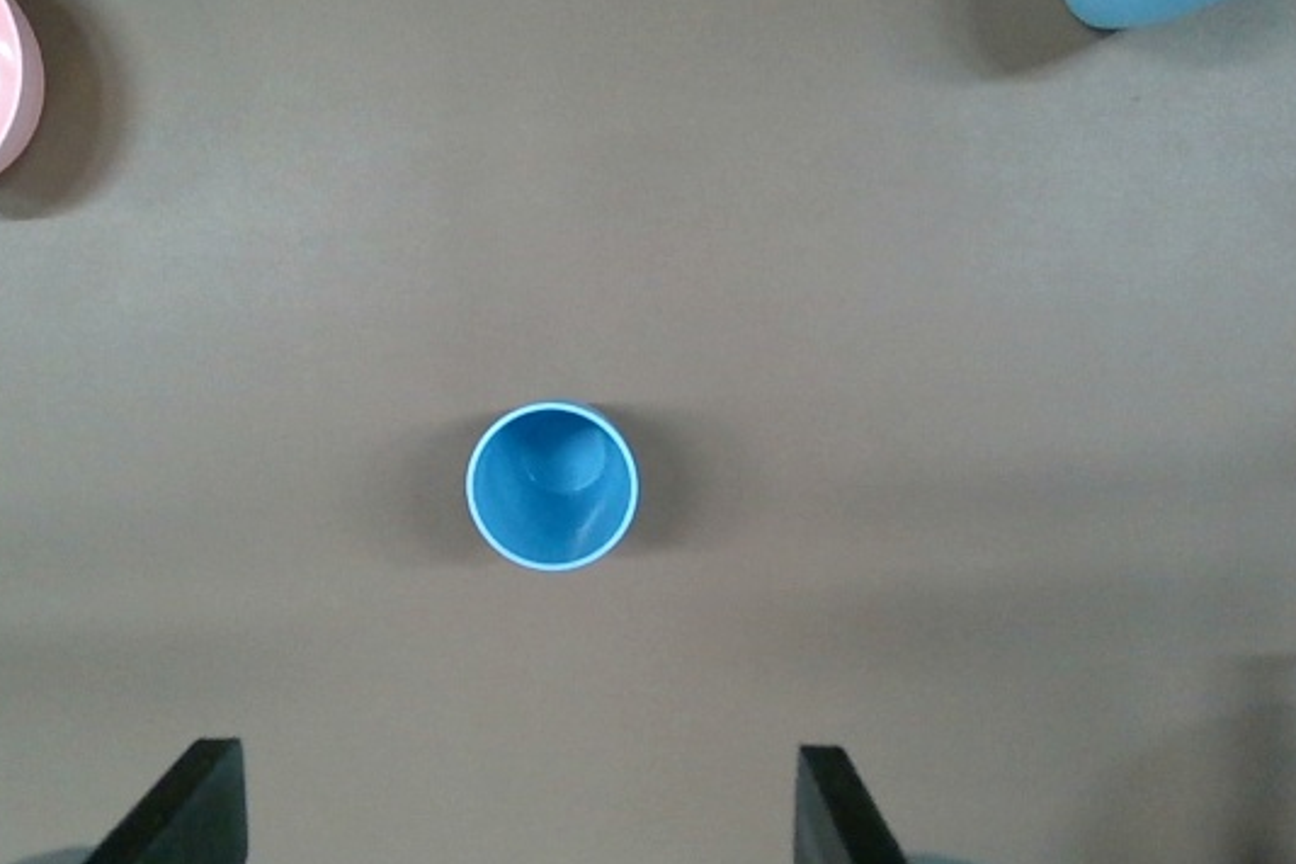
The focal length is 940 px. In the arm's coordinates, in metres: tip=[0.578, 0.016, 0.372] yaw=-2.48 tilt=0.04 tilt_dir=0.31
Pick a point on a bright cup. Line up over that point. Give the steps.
Bright cup: at (549, 472)
Spot straight below the gripper: (591, 464)
Error right in the image ≈ -0.024 m
Error up in the image ≈ -0.004 m
Image right, in the arm's axes = (cos(yaw), sin(yaw)) = (cos(-2.48), sin(-2.48)) = (-0.789, -0.614)
Image up, in the arm's axes = (-sin(yaw), cos(yaw)) = (0.614, -0.789)
Move = error right · image right + error up · image up = -0.024 · (-0.789, -0.614) + (-0.004) · (0.614, -0.789) = (0.016, 0.018) m
New position = tip + move = (0.578, 0.016) + (0.016, 0.018) = (0.594, 0.034) m
Distance to move = √(0.016² + 0.018²) = 0.024 m
Lined up before the move (within 0.02 m)? 0.024 ≥ 0.02, so no
